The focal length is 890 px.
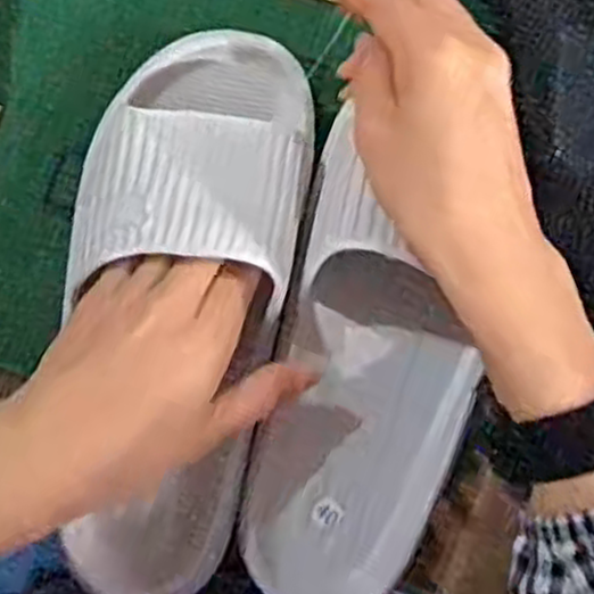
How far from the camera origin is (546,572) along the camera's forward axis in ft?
1.093

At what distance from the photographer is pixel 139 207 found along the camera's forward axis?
0.385 m

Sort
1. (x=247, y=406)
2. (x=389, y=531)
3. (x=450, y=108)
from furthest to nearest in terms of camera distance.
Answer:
(x=389, y=531) > (x=247, y=406) > (x=450, y=108)

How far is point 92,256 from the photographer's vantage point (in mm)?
390

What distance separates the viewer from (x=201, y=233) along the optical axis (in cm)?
37.7

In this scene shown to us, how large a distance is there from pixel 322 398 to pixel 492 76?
16.5cm

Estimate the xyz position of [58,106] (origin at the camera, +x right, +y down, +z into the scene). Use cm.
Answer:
(-12.4, -9.9, 45.0)

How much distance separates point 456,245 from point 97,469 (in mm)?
161

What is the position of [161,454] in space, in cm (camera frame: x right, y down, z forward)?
(-5.4, 6.2, 36.0)

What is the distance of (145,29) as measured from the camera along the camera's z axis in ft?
1.512

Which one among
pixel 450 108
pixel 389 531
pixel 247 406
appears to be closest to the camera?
pixel 450 108

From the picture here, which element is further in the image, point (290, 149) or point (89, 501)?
point (290, 149)

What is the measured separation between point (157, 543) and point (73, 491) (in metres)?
0.080

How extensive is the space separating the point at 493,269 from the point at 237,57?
0.589 ft

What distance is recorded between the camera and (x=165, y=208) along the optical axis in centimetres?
38.2

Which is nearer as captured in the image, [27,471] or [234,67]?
[27,471]

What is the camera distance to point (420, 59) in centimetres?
34.2

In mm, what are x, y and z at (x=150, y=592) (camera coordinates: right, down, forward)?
(-66, 130, 410)

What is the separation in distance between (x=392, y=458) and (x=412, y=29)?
0.643 feet

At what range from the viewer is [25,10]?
0.441m

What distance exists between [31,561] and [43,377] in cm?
13.2

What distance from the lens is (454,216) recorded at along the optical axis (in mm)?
331

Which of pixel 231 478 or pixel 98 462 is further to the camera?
pixel 231 478
